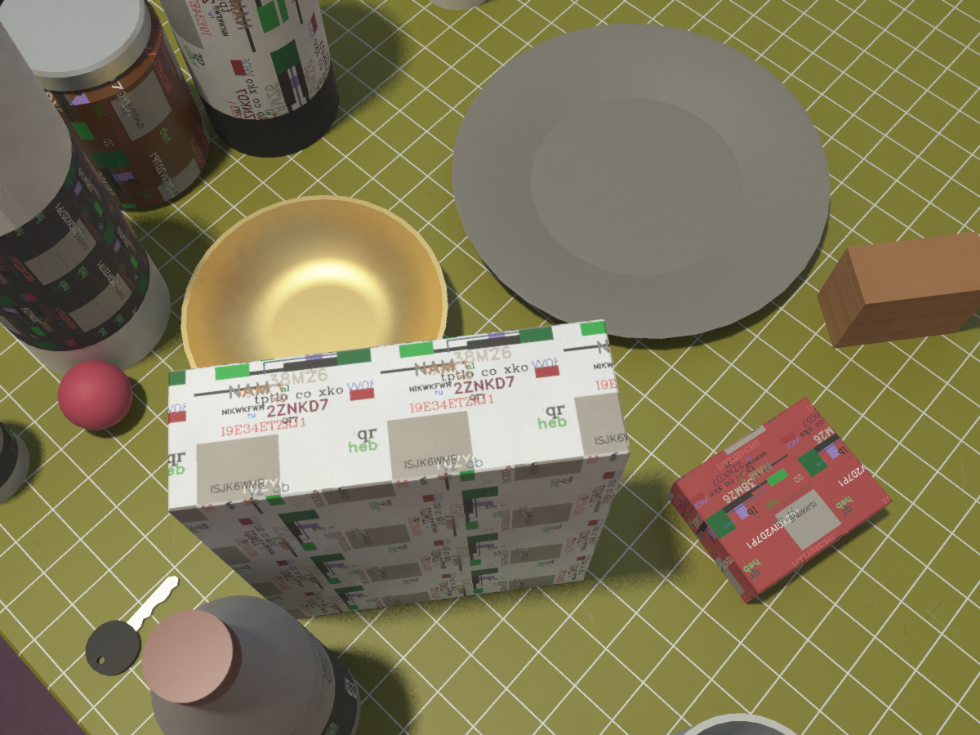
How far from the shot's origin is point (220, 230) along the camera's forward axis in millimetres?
632

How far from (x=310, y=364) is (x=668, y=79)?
408mm

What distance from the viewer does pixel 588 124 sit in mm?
659

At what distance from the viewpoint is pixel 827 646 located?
52.5cm

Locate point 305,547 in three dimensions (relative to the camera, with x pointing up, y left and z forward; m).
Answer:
(-0.073, 0.075, 0.403)

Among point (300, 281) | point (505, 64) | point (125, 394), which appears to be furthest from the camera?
point (505, 64)

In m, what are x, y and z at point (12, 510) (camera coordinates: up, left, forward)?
(-0.080, 0.269, 0.558)

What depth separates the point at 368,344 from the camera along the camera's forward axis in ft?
1.950

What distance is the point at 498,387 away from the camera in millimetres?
355

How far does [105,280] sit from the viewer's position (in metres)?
0.524

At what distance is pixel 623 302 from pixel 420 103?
0.204 metres

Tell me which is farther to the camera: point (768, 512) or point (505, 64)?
point (505, 64)

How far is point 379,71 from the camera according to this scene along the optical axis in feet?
2.241

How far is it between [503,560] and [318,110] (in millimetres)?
329

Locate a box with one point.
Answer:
(402, 466)

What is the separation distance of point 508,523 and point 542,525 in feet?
0.058

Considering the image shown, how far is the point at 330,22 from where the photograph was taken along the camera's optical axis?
2.301 ft

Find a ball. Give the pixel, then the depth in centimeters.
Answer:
(95,394), 54.6 centimeters

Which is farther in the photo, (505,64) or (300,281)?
(505,64)
